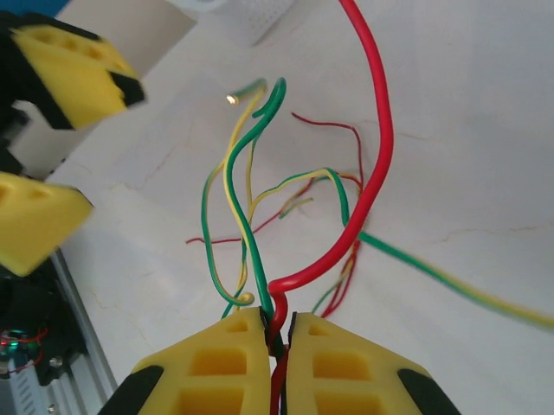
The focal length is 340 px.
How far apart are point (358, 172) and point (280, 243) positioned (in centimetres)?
11.2

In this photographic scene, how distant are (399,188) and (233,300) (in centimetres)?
20.3

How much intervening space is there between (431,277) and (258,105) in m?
0.303

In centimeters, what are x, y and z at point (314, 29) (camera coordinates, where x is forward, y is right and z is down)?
(47.4, 5.5, -24.9)

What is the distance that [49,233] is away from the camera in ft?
0.425

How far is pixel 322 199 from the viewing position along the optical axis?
0.366 meters

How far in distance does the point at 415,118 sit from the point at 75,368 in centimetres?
49.1

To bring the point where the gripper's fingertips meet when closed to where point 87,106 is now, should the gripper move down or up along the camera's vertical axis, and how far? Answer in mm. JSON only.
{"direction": "up", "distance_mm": 91}

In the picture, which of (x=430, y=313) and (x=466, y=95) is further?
(x=466, y=95)

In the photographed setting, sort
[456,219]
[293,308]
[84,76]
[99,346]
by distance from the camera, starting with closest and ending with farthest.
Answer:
1. [84,76]
2. [456,219]
3. [293,308]
4. [99,346]

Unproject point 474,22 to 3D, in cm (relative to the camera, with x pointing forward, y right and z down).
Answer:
(37.6, 22.3, -20.7)

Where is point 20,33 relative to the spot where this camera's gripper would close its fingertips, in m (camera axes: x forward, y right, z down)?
(0.071, -0.126, -0.119)

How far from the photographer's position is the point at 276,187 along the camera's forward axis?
391 millimetres

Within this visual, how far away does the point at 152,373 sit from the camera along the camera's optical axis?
0.200ft

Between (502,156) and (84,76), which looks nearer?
(84,76)

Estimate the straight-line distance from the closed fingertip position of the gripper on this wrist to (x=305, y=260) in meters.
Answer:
0.255

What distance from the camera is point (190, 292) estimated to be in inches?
15.21

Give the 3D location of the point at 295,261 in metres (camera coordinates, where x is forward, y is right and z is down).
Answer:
(0.350, 0.021, 0.055)

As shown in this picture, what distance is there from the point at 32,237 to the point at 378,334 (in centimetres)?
26.5

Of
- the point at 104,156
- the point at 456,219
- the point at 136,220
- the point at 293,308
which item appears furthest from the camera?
the point at 104,156

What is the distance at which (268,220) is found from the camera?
1.252ft

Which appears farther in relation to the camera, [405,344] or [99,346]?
[99,346]

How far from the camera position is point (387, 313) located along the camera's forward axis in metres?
0.297

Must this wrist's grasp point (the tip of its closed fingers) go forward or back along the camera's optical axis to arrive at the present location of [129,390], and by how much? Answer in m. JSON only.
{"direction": "back", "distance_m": 0.038}

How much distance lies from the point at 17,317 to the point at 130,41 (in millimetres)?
493

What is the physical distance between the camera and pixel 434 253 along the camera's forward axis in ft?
0.986

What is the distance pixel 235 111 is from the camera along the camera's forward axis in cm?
47.4
